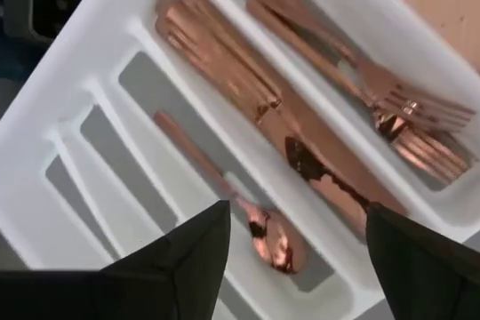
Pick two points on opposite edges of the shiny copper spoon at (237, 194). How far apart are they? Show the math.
Actual size: about 15.9 cm
Endpoints: (167, 113), (301, 269)
Size in pixels = sqrt((301 - 167)^2 + (269 - 113)^2) = 206 px
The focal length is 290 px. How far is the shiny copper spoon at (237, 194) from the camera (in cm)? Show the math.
Depth = focal length * actual size / size in pixels = 290 * 15.9 / 206 = 22.4 cm
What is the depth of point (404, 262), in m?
0.078
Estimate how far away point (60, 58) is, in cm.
19.7
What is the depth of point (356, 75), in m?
0.190
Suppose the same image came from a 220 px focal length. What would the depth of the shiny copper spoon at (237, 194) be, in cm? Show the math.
Depth = focal length * actual size / size in pixels = 220 * 15.9 / 206 = 17.0 cm
